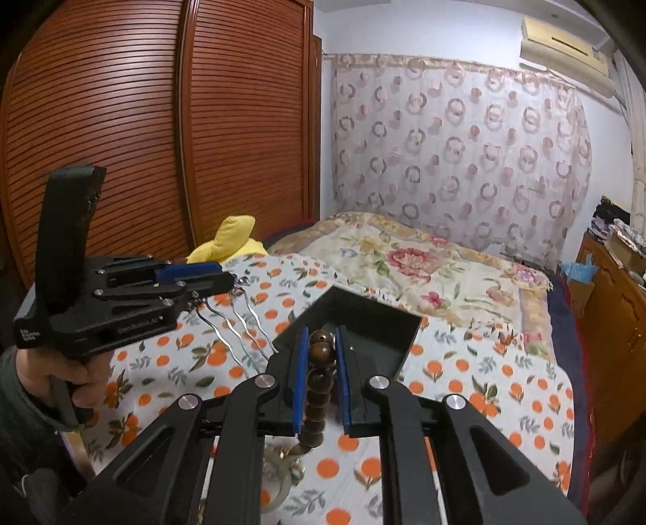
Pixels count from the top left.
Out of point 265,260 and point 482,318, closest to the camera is point 265,260.
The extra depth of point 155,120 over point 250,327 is twenty-four centimetres.
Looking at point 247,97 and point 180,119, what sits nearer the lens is point 180,119.
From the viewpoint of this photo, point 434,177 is one hundred seventy-seven centimetres away.
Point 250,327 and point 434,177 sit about one hundred ninety-five centimetres from each other.
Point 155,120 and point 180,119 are nine centimetres apart.
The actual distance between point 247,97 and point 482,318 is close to one hundred twenty-seven centimetres.
